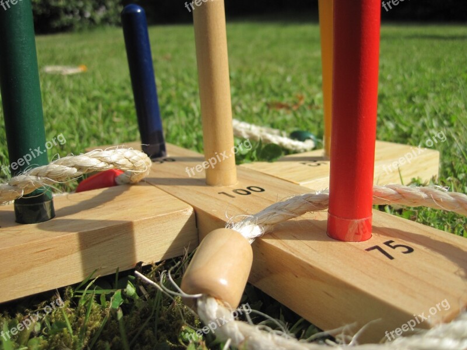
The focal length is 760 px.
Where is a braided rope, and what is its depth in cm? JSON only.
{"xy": [269, 136], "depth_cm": 70.6}
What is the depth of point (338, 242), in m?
0.46
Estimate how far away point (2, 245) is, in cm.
47.3
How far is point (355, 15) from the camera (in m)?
0.42
